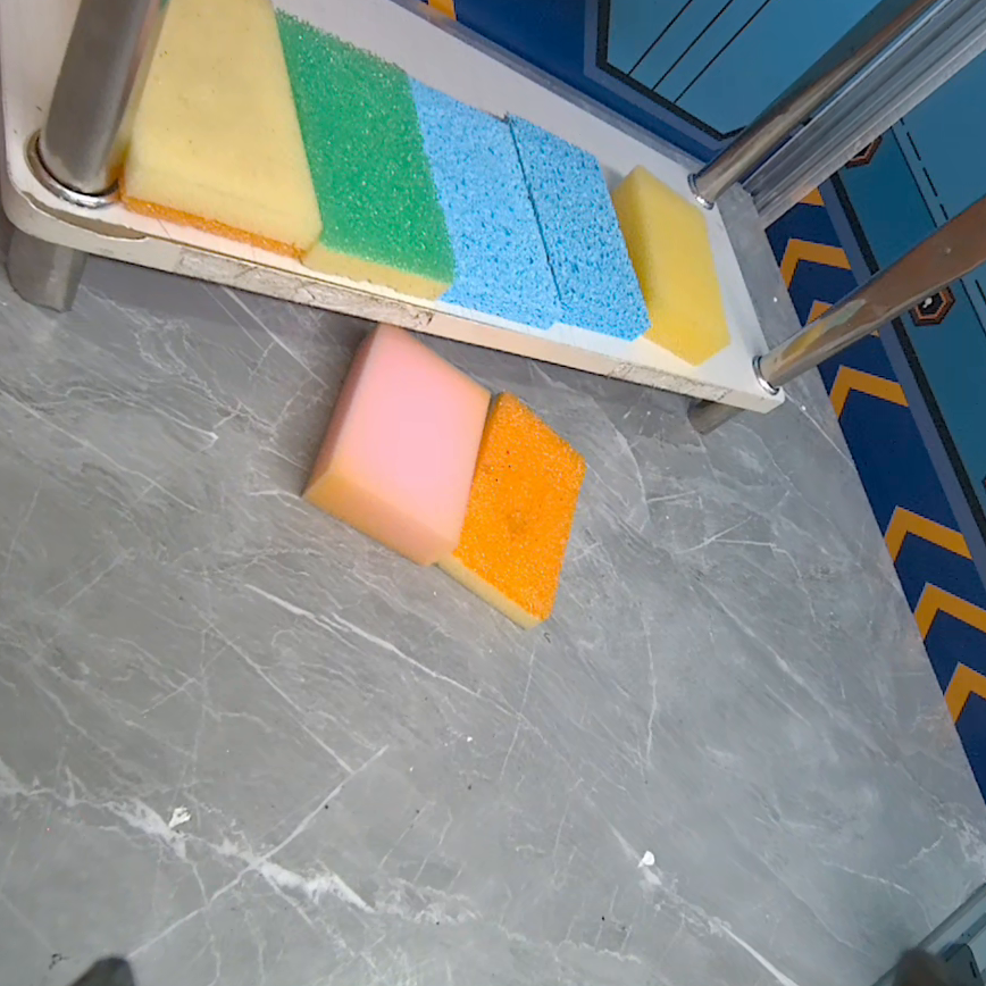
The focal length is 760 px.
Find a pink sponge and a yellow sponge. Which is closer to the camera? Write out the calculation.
Pink sponge: pixel (397, 459), depth ~ 36.3 cm
Yellow sponge: pixel (661, 223), depth ~ 49.0 cm
Comparison: 36.3 < 49.0
Answer: pink sponge
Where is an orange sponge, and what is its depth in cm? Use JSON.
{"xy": [517, 526], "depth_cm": 41.4}
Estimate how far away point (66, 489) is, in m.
0.294
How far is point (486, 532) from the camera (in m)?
0.399
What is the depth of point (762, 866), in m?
0.479
